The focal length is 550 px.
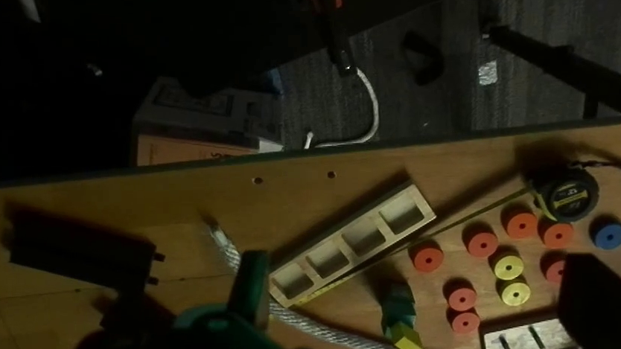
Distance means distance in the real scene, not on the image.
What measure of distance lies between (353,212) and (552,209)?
0.217 m

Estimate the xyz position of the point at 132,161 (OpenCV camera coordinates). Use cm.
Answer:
(-38.4, -2.7, 118.9)

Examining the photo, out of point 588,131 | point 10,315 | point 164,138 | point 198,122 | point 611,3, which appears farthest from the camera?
point 611,3

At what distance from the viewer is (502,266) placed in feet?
2.140

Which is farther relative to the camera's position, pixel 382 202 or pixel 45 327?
pixel 45 327

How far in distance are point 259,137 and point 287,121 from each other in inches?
12.83

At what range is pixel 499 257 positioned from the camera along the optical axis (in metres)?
0.652

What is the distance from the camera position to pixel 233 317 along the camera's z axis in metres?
0.118

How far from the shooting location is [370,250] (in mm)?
637

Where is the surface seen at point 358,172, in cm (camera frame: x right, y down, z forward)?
(5.3, -0.2, 60.5)

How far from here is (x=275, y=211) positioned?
625 millimetres

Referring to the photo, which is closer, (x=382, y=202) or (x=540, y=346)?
(x=382, y=202)

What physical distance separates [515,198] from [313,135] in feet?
3.393

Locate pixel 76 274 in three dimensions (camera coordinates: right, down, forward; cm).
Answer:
(-27.1, 11.7, 63.0)

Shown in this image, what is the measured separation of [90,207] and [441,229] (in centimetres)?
40.4

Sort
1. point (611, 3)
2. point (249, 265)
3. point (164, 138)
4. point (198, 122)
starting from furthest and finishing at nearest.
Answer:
point (611, 3) > point (198, 122) > point (164, 138) > point (249, 265)

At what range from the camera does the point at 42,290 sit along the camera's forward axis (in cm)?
66.9

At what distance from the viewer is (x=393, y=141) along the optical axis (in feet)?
1.998

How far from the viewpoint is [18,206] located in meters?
0.621

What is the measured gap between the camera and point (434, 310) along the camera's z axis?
2.258 ft

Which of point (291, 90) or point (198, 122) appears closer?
point (198, 122)

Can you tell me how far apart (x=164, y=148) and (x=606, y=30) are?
4.210 ft

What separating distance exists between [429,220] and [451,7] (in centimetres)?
103.5
